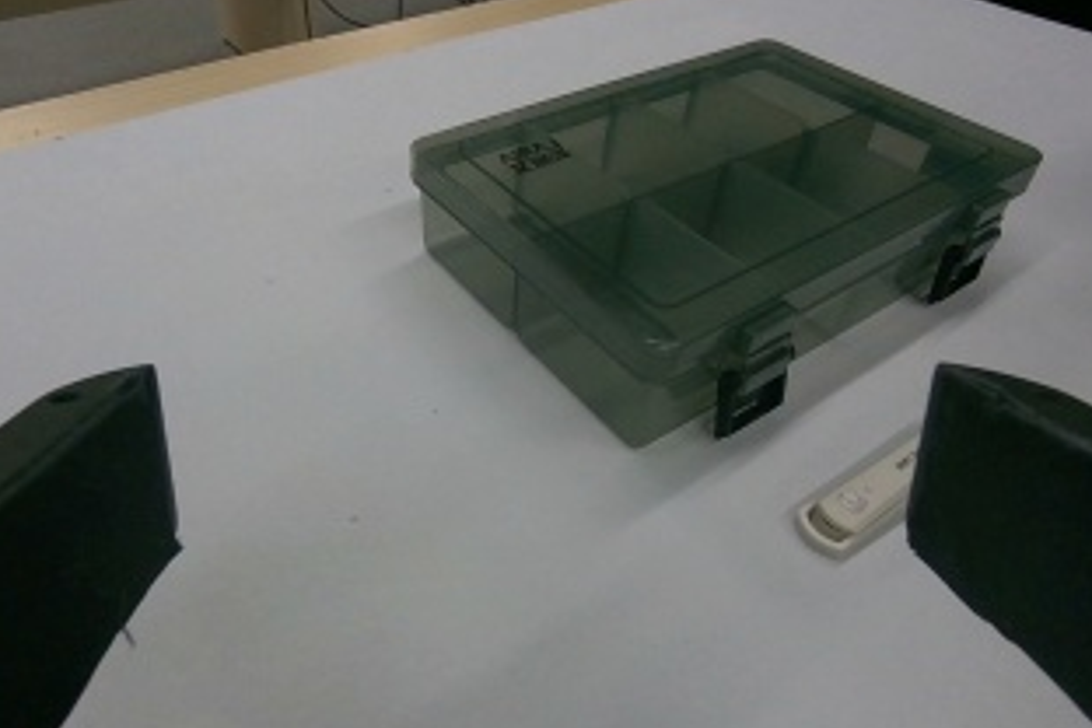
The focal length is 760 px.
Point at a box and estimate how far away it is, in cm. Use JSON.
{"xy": [712, 257], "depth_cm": 23.3}
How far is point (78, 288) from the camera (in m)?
0.282
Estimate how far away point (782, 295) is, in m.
0.221
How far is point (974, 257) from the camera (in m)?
0.274
